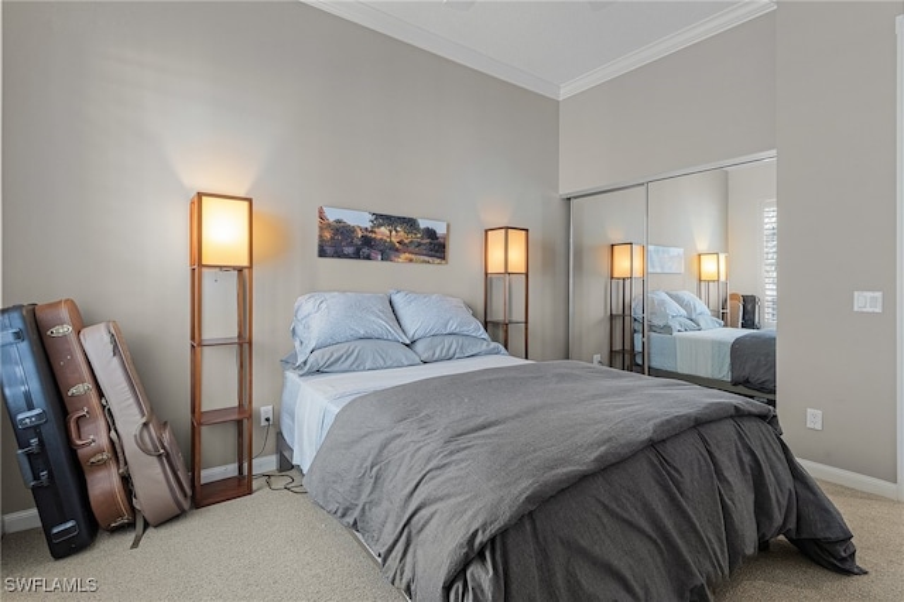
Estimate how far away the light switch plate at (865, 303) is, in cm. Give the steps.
Edge pixels: (852, 302), (882, 302)
Real size: about 16.8 cm
Apparent size = 882 - 852 = 30 px
Focal length: about 460 px
Depth = focal length * real size / apparent size = 460 * 16.8 / 30 = 257.6 cm
